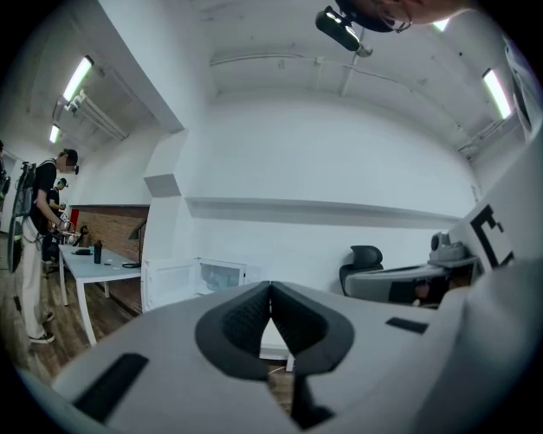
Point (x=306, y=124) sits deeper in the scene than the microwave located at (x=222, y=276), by 28.5 centimetres.
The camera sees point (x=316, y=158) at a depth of 100.1 centimetres.
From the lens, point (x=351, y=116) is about 109.1 centimetres away.
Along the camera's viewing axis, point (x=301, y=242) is 104.5 centimetres out.
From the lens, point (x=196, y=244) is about 108.9 centimetres away.
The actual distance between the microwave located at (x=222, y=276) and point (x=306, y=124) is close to 149.1 centimetres.
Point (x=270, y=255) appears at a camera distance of 103.7 centimetres.
